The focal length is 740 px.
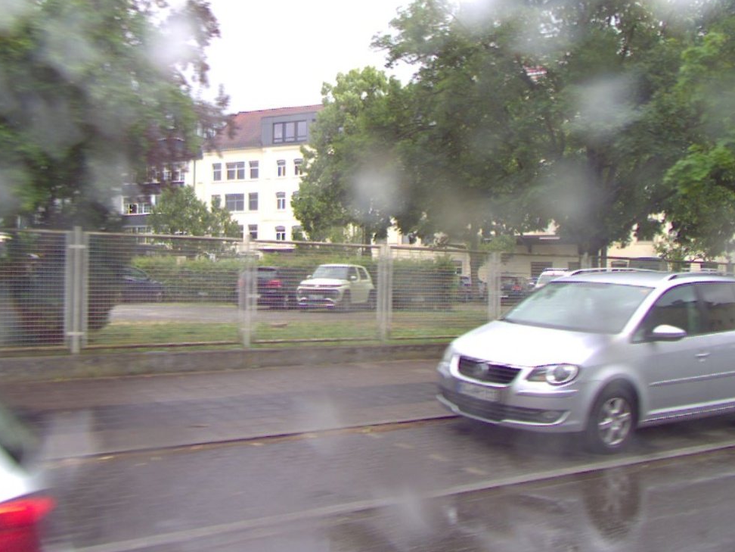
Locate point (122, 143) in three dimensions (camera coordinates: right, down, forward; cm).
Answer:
(-342, -177, 1004)

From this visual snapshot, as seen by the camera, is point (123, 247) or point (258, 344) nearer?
point (258, 344)

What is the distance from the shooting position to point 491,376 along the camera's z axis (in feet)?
23.5

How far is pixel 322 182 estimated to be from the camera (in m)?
39.4

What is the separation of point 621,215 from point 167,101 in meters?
13.9

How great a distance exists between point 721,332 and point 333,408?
161 inches

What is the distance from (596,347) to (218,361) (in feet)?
17.7

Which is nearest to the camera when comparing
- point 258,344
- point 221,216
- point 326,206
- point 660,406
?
point 660,406

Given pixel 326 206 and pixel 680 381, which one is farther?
pixel 326 206

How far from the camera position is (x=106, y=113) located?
915 centimetres

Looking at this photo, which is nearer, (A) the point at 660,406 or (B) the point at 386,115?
(A) the point at 660,406

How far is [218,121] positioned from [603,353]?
7022 millimetres

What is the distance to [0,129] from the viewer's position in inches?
332

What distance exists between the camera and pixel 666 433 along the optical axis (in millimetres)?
7909

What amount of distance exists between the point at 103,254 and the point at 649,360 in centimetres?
811

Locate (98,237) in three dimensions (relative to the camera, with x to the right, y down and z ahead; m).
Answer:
(-4.35, -0.60, 11.60)

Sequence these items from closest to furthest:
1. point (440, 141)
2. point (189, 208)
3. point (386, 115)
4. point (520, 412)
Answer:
1. point (520, 412)
2. point (386, 115)
3. point (440, 141)
4. point (189, 208)

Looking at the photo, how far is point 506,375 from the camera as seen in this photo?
7115 millimetres

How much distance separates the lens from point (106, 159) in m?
9.76

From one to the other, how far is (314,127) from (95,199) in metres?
28.8

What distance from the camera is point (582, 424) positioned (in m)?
7.02

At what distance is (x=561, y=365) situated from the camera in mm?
6989

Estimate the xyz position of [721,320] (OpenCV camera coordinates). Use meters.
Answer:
(3.71, 0.46, 8.47)
